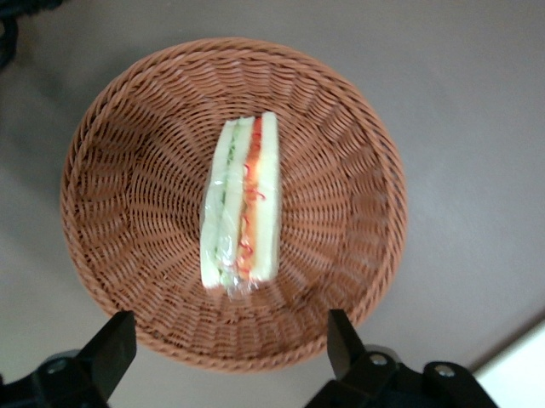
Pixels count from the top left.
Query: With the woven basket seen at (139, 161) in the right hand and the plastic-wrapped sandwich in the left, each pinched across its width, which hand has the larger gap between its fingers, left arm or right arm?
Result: right arm
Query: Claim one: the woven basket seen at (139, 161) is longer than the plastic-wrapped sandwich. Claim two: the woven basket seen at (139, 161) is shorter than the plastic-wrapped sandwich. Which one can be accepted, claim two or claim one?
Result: claim one
